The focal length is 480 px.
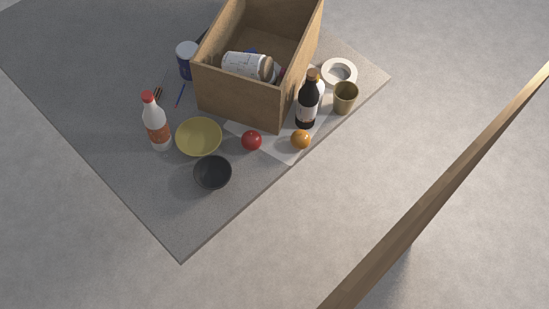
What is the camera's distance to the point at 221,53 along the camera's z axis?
1.491 metres

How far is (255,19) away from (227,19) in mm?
181

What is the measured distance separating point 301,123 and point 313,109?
76 mm

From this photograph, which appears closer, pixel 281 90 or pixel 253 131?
pixel 281 90

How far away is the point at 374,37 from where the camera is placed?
9.223ft

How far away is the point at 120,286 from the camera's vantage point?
205.6 centimetres

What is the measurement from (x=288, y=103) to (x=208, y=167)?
0.986 ft

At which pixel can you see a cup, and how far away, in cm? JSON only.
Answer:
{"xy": [344, 93], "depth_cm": 147.2}

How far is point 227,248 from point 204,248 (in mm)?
100

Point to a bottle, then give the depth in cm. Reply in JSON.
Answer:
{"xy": [307, 101], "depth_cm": 132.8}

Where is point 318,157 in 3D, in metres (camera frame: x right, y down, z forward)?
(0.220, 0.017, 2.399)

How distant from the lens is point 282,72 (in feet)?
4.941

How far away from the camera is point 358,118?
8.277ft

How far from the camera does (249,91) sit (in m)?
1.297

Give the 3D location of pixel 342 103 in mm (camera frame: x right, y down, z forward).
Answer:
(197, -149, 1410)

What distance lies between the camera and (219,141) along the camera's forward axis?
1.390 meters

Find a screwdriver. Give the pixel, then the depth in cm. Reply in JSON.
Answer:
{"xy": [159, 90], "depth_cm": 148.1}

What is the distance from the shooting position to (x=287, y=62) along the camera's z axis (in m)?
1.574

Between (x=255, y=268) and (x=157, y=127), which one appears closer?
(x=157, y=127)

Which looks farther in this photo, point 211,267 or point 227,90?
point 211,267
